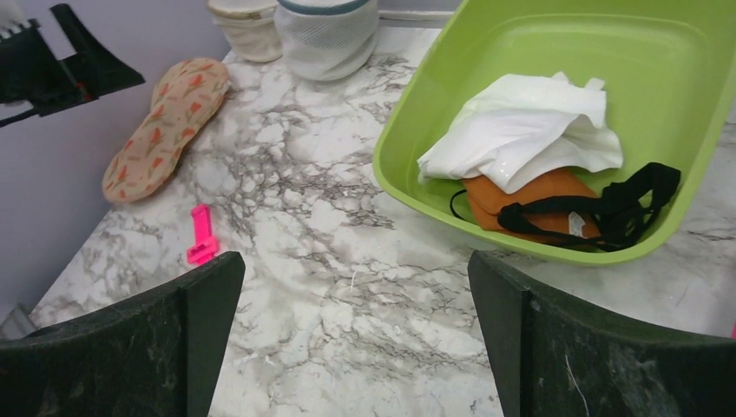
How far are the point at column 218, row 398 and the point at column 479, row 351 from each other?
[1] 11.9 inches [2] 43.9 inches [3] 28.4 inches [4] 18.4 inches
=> [1] 11.9 inches
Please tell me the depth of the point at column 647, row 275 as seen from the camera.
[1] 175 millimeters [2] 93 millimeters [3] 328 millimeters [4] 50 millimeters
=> [3] 328 millimeters
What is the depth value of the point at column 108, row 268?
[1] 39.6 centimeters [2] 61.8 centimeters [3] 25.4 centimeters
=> [2] 61.8 centimeters
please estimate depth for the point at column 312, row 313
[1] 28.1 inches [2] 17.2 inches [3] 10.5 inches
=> [2] 17.2 inches
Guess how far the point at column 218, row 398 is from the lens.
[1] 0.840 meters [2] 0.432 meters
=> [2] 0.432 meters
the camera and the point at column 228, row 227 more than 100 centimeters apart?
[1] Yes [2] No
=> [2] No
